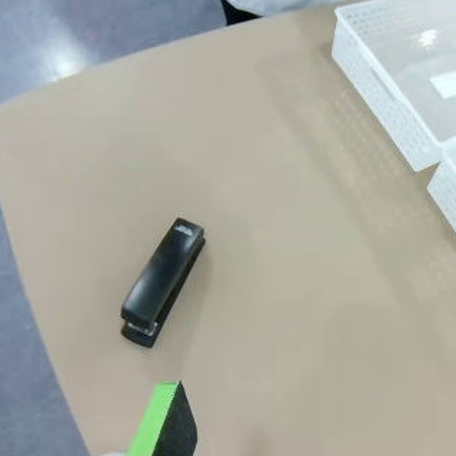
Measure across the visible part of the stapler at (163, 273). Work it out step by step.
True size ≈ 11.8 cm
Opposite edges: (130, 339), (189, 223)
Size in the image = √((189 − 130)² + (339 − 223)²) = 130 px
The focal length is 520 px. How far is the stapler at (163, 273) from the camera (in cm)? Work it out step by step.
Depth = focal length × true size ÷ size in the image = 520 × 11.8 ÷ 130 = 47.2 cm
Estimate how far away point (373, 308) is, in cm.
51.2
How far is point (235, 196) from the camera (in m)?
0.537
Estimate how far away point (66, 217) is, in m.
0.497
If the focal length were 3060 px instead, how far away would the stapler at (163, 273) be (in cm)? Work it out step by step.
Depth = focal length × true size ÷ size in the image = 3060 × 11.8 ÷ 130 = 277.8 cm
